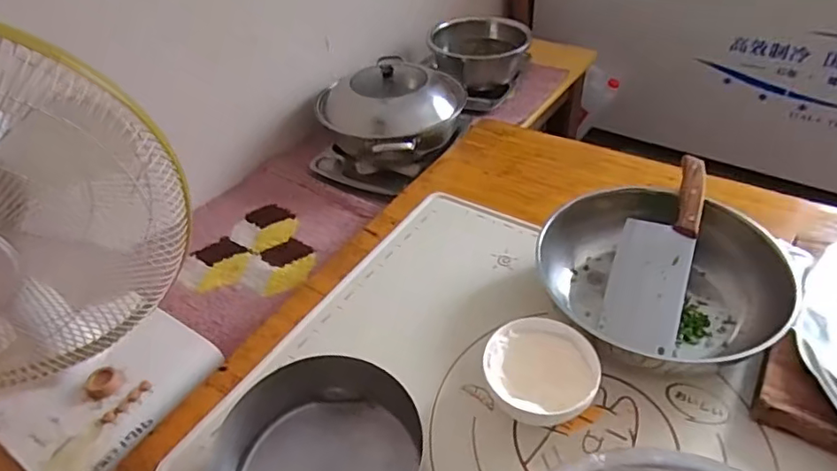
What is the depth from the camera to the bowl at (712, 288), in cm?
73.9
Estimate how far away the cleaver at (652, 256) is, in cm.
75.3
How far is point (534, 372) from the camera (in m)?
0.62
